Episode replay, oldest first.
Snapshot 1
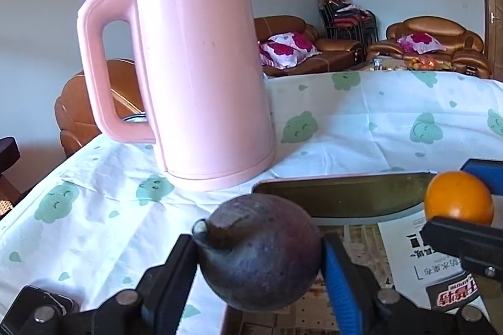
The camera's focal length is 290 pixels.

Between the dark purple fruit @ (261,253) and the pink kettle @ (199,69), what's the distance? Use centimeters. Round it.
Approximately 21 cm.
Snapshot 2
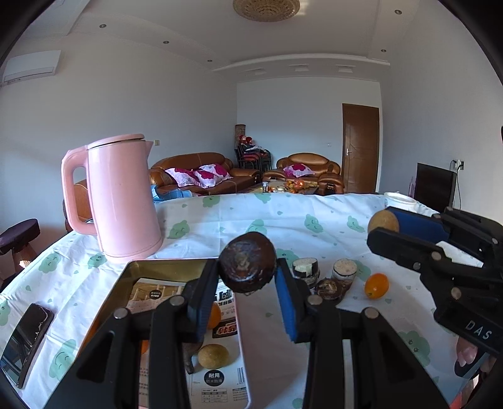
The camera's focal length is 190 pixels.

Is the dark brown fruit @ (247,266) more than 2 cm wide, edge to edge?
Yes
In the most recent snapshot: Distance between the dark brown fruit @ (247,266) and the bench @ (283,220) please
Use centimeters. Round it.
Straight line: 36 cm.
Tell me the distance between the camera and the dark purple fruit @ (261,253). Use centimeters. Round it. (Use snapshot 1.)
I'd say 10 cm.
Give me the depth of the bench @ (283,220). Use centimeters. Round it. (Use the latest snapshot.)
The bench @ (283,220) sits about 46 cm away.
